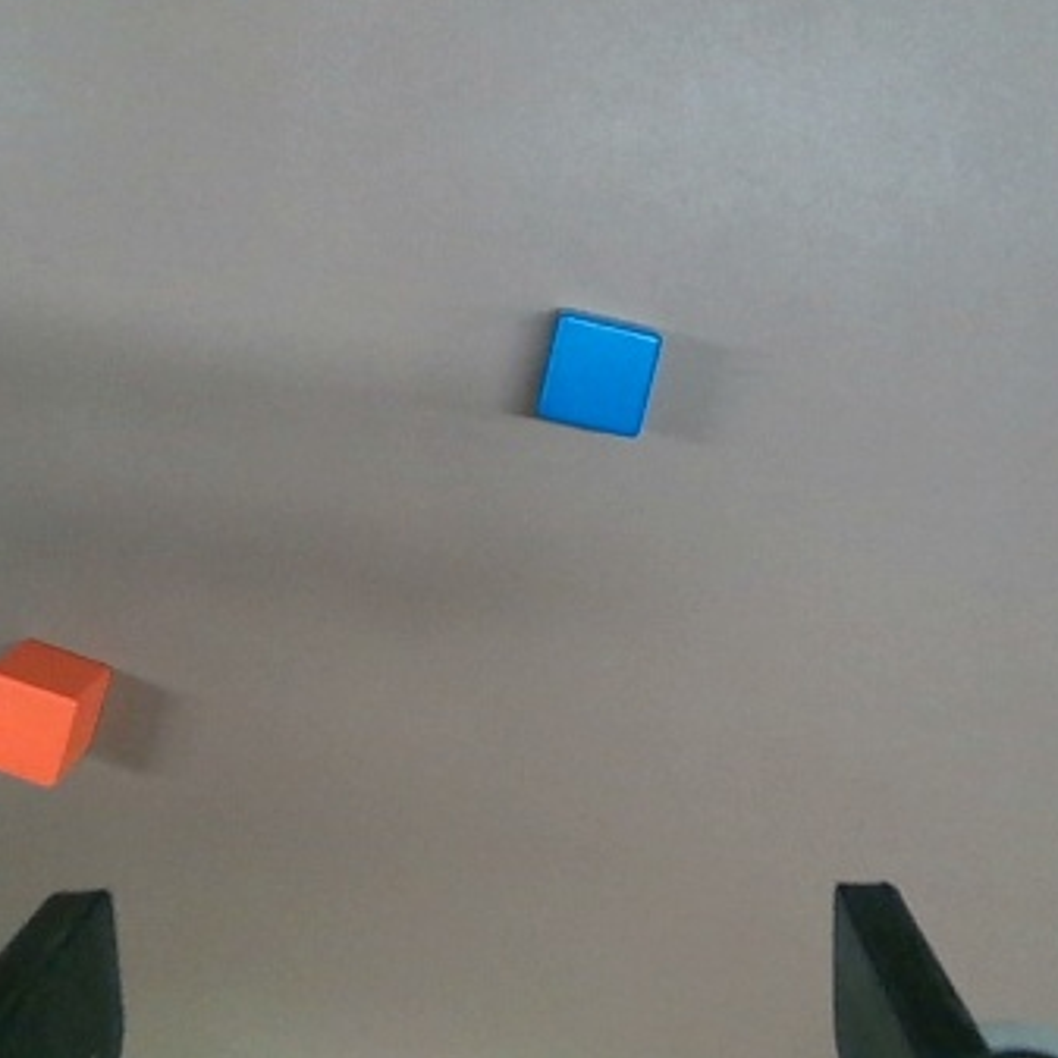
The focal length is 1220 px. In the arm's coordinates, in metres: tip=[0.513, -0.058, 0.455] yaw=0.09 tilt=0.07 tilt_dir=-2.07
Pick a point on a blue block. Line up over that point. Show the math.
Blue block: at (594, 372)
Where the gripper would land: (564, 419)
Offset right in the image ≈ 0.016 m
Offset up in the image ≈ 0.028 m
Image right, in the arm's axes = (cos(yaw), sin(yaw)) = (cos(0.09), sin(0.09)) = (0.996, 0.090)
Image up, in the arm's axes = (-sin(yaw), cos(yaw)) = (-0.090, 0.996)
Move = offset right × image right + offset up × image up = 0.016 × (0.996, 0.090) + 0.028 × (-0.090, 0.996) = (0.013, 0.029) m
New position = tip + move = (0.513, -0.058) + (0.013, 0.029) = (0.526, -0.029) m
Distance to move = √(0.013² + 0.029²) = 0.032 m
Lined up before moving (within 0.02 m)? 0.032 ≥ 0.02, so no
